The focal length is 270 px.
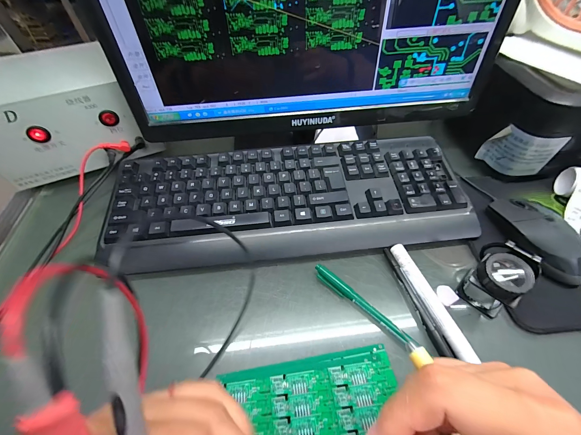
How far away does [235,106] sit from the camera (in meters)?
0.333

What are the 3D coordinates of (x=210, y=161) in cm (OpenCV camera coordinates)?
(-10.6, -7.5, 35.7)

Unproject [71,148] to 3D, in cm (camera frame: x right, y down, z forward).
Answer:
(-29.8, -9.4, 36.3)

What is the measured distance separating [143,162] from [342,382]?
1.143 ft

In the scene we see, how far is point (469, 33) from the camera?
299 millimetres

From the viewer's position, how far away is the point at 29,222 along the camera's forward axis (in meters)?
0.364

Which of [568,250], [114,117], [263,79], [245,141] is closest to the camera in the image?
[568,250]

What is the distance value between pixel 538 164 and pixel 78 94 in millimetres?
589

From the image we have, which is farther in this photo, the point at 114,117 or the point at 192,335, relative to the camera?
the point at 114,117

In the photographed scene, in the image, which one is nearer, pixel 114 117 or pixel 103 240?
pixel 103 240

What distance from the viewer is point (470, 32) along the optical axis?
0.298 meters

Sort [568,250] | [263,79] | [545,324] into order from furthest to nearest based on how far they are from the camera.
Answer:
[263,79] > [568,250] > [545,324]

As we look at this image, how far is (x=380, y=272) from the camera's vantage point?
296 mm

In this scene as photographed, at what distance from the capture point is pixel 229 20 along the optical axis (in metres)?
0.272

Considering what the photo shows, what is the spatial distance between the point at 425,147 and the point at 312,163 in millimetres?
161

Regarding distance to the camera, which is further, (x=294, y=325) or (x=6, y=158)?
(x=6, y=158)

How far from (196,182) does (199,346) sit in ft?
0.624

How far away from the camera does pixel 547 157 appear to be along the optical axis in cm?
34.3

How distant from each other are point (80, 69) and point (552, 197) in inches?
31.67

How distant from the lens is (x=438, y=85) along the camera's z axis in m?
0.338

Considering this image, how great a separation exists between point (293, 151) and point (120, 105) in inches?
9.36

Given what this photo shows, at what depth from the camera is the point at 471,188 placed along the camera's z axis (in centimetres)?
37.4

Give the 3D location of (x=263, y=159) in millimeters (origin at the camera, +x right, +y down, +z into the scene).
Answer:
(-35, -78, 356)
